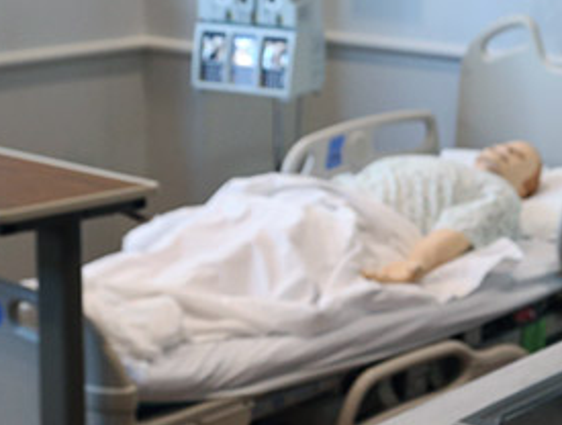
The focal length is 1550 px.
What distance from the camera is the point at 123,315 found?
128 inches

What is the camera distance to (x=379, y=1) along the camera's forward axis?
5.33m

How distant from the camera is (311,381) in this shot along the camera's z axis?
3.47 m

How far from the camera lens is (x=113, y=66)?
5.51 metres

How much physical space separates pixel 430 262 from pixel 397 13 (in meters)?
1.66

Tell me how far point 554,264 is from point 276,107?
139 centimetres

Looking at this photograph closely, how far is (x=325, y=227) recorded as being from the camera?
377 centimetres

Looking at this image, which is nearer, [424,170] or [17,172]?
[17,172]

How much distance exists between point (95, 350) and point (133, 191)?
0.34 meters

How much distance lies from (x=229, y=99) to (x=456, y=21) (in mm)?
875

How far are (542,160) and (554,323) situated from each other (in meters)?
0.74

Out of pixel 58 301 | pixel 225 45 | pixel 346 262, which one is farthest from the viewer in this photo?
pixel 225 45

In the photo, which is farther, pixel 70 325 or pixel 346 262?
pixel 346 262

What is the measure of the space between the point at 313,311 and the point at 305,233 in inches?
12.7

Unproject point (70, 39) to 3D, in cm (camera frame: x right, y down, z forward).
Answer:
(-72, -59, 534)

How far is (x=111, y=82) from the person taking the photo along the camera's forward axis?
5.51m

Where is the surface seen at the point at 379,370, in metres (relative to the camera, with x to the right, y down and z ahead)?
(0.22, 0.36, 3.55)

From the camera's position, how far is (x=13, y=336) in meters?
3.13

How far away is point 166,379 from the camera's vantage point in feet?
10.6

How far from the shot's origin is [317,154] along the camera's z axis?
4368 mm

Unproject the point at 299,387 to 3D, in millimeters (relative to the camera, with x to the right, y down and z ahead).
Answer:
(42, 391, 3479)

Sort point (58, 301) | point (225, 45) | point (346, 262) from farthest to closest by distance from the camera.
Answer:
point (225, 45), point (346, 262), point (58, 301)

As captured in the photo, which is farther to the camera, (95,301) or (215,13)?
(215,13)
